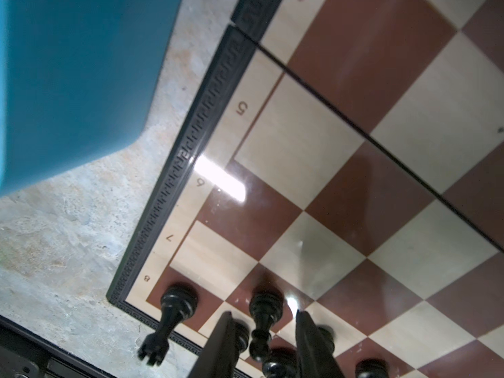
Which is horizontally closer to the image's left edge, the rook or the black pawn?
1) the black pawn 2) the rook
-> 2
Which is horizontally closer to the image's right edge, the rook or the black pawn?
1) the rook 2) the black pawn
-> 2
